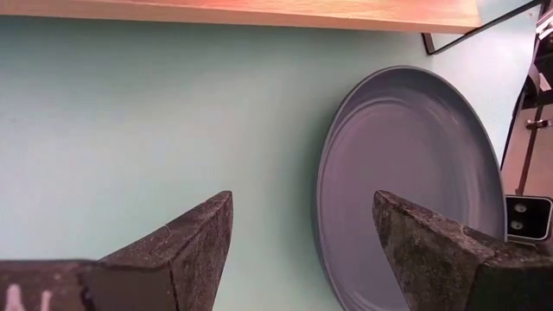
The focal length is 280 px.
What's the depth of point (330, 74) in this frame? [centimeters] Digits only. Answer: 20.1
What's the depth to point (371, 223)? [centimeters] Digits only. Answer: 19.1
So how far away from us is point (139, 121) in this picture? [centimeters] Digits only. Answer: 13.8
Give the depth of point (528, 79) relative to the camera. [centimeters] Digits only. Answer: 35.1
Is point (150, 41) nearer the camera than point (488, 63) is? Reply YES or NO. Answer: YES.
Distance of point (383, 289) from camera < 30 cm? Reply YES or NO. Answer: YES.
